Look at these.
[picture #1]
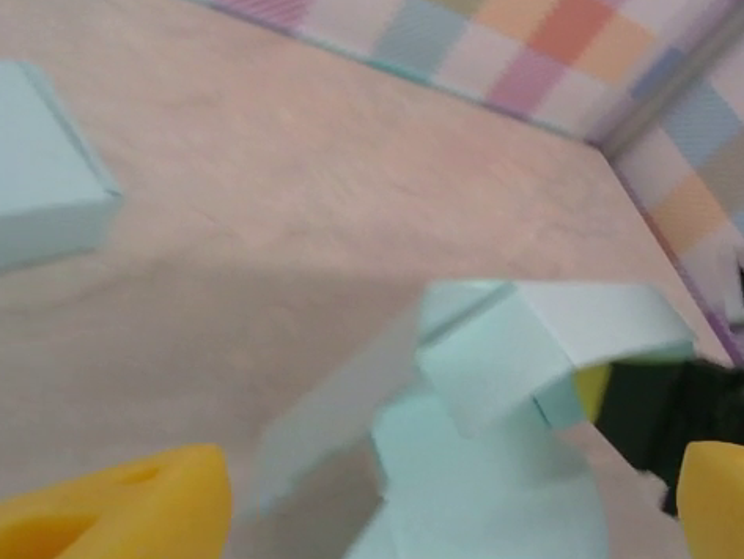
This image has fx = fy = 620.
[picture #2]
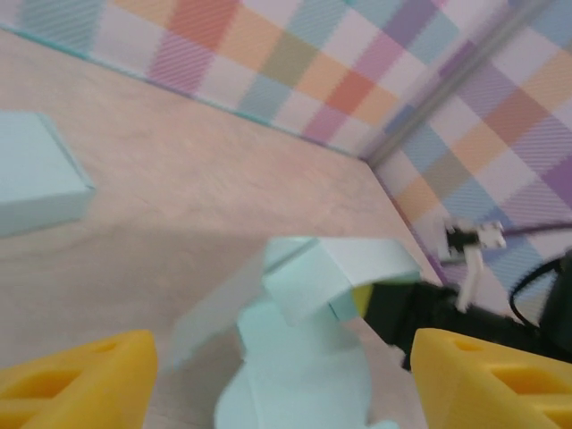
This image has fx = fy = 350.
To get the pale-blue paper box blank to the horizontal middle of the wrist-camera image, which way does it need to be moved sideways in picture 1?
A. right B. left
A
